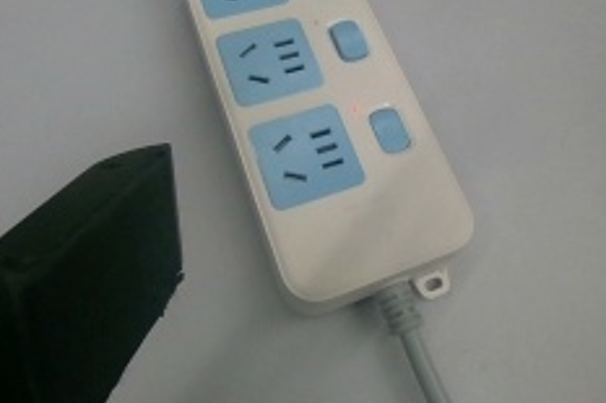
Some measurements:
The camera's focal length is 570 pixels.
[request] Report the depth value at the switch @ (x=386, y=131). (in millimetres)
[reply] roughly 213 millimetres
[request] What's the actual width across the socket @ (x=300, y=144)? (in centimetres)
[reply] roughly 3.4 centimetres
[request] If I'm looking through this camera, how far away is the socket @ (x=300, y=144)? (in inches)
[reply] roughly 8.1 inches
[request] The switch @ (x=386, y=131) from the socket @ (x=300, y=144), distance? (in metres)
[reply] roughly 0.033 metres
